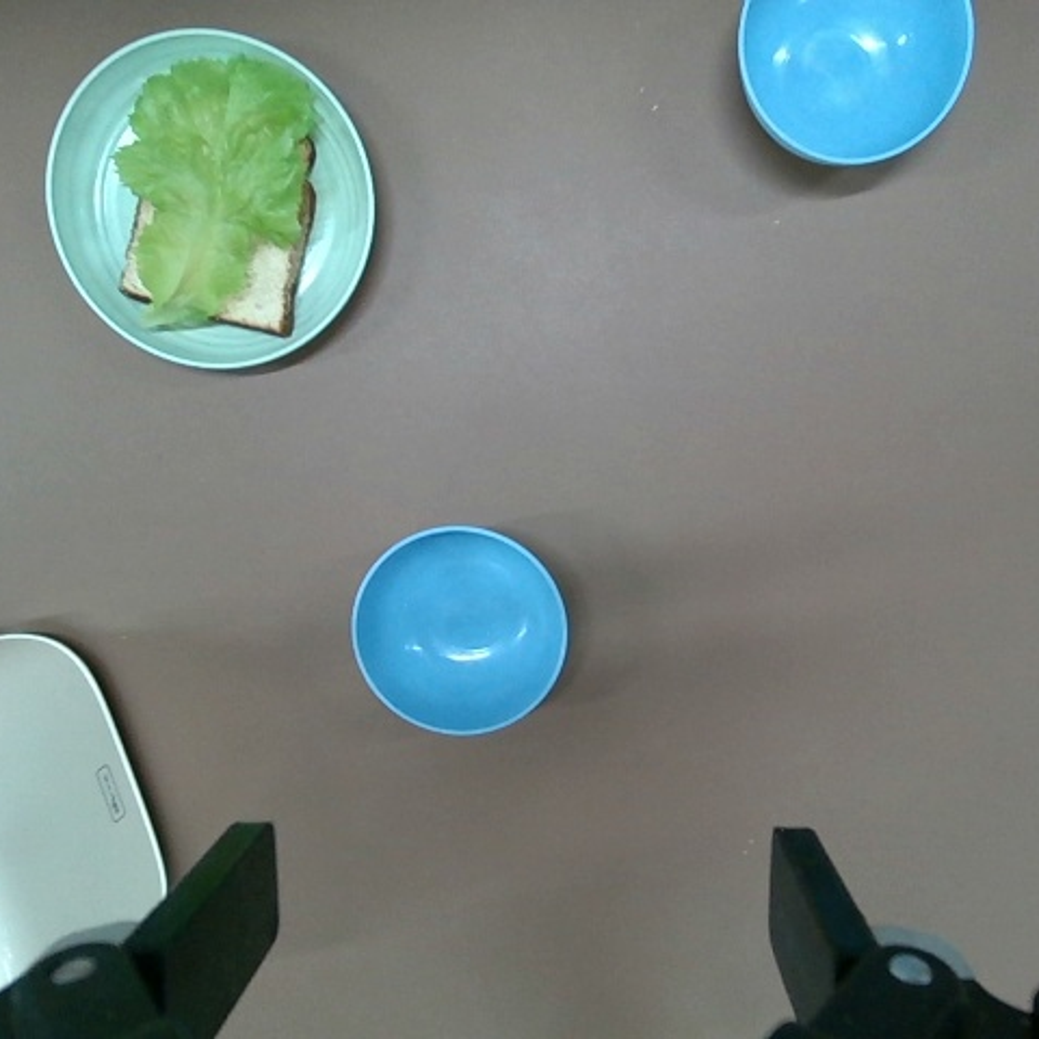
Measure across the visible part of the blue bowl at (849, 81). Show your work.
Physical size ≈ 12.8 cm
Edge pixels: (743, 82), (964, 82)
Apparent size = 964 - 743 = 221 px
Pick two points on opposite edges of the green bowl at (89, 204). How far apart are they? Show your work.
Physical size ≈ 19.9 cm
Edge pixels: (46, 199), (373, 199)
Apparent size = 373 - 46 = 327 px
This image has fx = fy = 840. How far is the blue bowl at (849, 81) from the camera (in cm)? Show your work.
Depth = focal length · physical size / apparent size = 840 · 12.8 / 221 = 48.7 cm
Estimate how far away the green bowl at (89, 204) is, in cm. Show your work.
Depth = focal length · physical size / apparent size = 840 · 19.9 / 327 = 51.1 cm
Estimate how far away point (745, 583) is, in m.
0.575
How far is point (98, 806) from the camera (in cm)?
53.9
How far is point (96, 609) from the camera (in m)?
0.572
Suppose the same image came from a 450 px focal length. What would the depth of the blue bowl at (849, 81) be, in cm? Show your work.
Depth = focal length · physical size / apparent size = 450 · 12.8 / 221 = 26.1 cm
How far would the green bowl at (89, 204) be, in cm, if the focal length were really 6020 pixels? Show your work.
Depth = focal length · physical size / apparent size = 6020 · 19.9 / 327 = 366.4 cm
